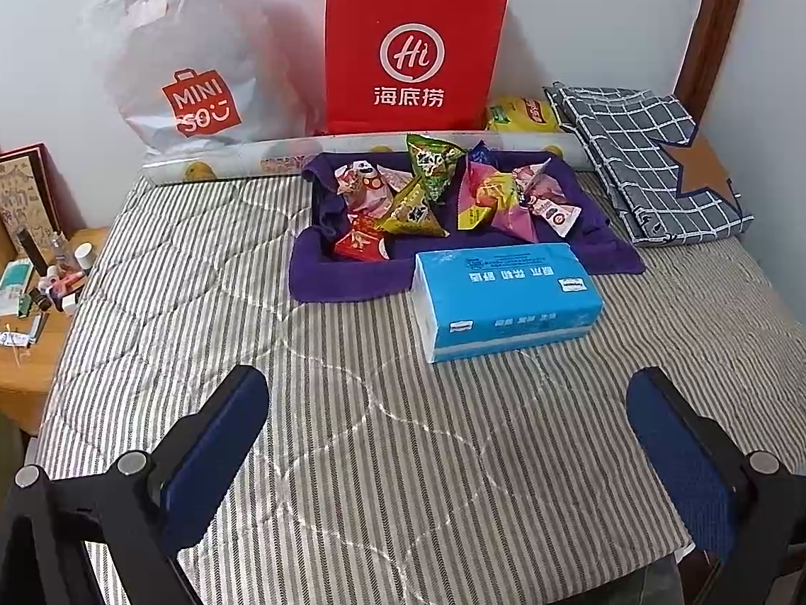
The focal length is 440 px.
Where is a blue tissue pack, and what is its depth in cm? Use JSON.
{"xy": [505, 304], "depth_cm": 35.3}
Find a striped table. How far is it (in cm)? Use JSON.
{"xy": [384, 463], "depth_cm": 29.4}
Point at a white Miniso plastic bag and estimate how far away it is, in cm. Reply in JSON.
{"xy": [193, 66], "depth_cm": 42.9}
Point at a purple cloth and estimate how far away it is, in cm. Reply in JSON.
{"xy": [342, 279], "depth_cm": 39.5}
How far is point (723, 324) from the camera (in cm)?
43.9
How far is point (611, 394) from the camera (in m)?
0.359
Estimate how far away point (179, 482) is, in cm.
6.1
